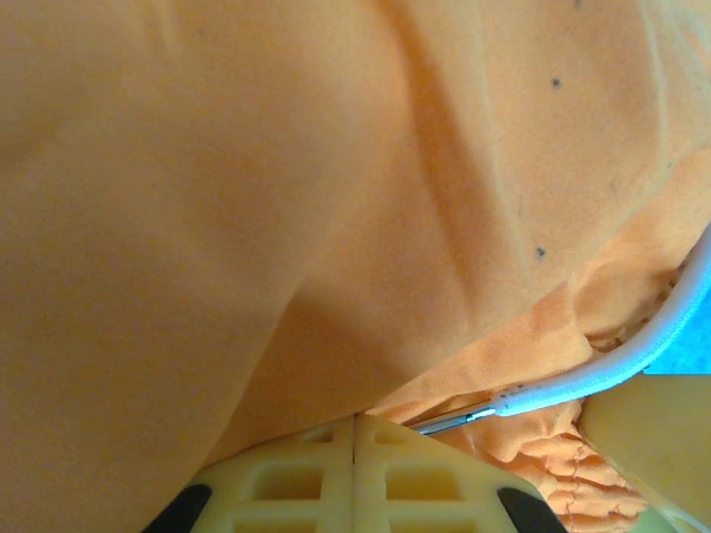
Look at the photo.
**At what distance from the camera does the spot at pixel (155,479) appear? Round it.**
Its depth is about 6 cm.

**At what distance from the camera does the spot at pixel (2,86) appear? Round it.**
Its depth is about 5 cm.

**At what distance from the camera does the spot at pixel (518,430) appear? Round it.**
Its depth is about 11 cm.

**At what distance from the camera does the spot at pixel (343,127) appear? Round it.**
Its depth is about 7 cm.

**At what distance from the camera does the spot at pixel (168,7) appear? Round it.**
Its depth is about 6 cm.

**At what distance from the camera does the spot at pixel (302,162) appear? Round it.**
Its depth is about 7 cm.

